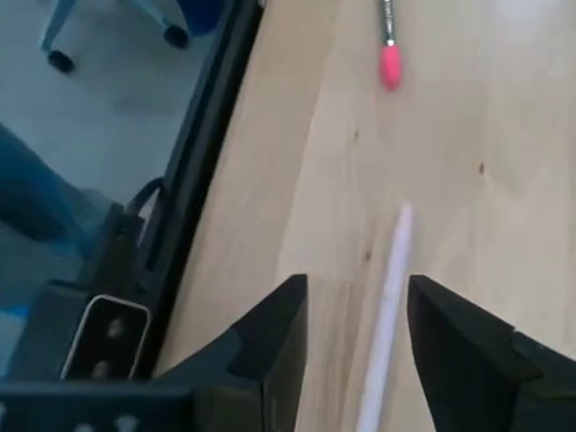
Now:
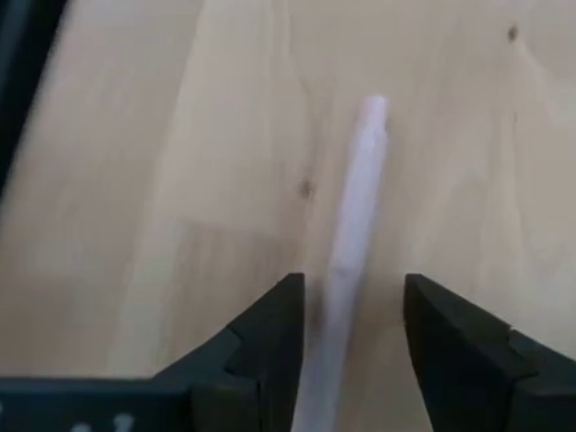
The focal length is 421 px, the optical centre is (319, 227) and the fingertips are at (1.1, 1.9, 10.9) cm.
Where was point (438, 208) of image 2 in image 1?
[441, 269]
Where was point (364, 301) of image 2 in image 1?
[399, 320]
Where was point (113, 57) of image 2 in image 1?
[253, 179]
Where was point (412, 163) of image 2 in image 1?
[427, 242]
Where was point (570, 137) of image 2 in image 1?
[515, 228]
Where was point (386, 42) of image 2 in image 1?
[412, 172]
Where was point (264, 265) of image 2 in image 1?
[344, 299]
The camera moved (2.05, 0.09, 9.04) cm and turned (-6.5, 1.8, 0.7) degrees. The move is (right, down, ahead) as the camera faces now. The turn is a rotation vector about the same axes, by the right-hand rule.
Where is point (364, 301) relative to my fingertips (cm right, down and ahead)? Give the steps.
Match in image 1: (399, 320)
Lens distortion: small
Without the rotation = (399, 320) rotated by (6.5, -1.8, -0.7) degrees = (385, 270)
Disparity in y = 270 - 301 = -31 px
Pixels from centre = 270 - 227 = 43 px
Depth = (focal length × move down - pixels from centre × move ahead) / disparity = (421 × 0.09 - 43 × 9.04) / (-31) = (37.89 - 388.72) / (-31) = -350.83 / (-31) = 11.3 cm
Right of the camera = (x - centre x) × depth / focal length = (364 - 319) × 11.3 / 421 = 1.2 cm
Down from the camera = (y - centre y) × depth / focal length = (301 - 227) × 11.3 / 421 = 2.0 cm
From the fingertips = (right, down, depth) - fingertips = (1.2, 2.0, 11.3) - (1.1, 1.9, 10.9) = (0.1, 0.1, 0.4) cm
Would the fingertips close on that exact spot? yes
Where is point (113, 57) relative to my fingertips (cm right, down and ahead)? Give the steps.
Match in image 1: (253, 179)
Lens distortion: small
Without the rotation = (253, 179) rotated by (6.5, -1.8, -0.7) degrees = (237, 130)
Disparity in x = 237 - 113 = 124 px
Pixels from centre = 237 - 319 = -82 px
Depth = (focal length × move right - pixels from centre × move ahead) / disparity = (421 × 2.05 - (-82) × 9.04) / 124 = (863.05 - (-741.28)) / 124 = 1604.33 / 124 = 12.9 cm
Right of the camera = (x - centre x) × depth / focal length = (113 - 319) × 12.9 / 421 = -6.3 cm
Down from the camera = (y - centre y) × depth / focal length = (57 - 227) × 12.9 / 421 = -5.2 cm
From the fingertips = (right, down, depth) - fingertips = (-6.3, -5.2, 12.9) - (1.1, 1.9, 10.9) = (-7.4, -7.1, 2.0) cm
Would the fingertips close on that exact spot? no
